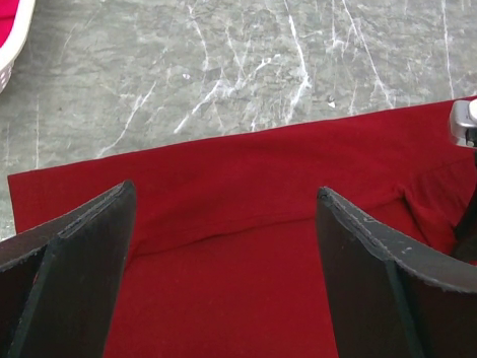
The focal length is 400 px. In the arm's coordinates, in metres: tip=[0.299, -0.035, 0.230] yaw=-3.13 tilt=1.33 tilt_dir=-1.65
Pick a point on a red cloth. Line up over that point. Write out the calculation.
Red cloth: at (222, 307)
Spot straight below the gripper: (143, 267)
Gap right in the image ≈ 0.072 m
Gap up in the image ≈ -0.030 m
Image right, in the arm's axes = (cos(yaw), sin(yaw)) = (cos(-3.13), sin(-3.13)) = (-1.000, -0.012)
Image up, in the arm's axes = (-sin(yaw), cos(yaw)) = (0.012, -1.000)
Move = gap right × image right + gap up × image up = 0.072 × (-1.000, -0.012) + (-0.030) × (0.012, -1.000) = (-0.072, 0.029) m
New position = tip + move = (0.299, -0.035) + (-0.072, 0.029) = (0.227, -0.006) m
Length of the move = √((-0.072)² + 0.029²) = 0.078 m
Lined up before the move (within 0.02 m)? 0.078 ≥ 0.02, so no
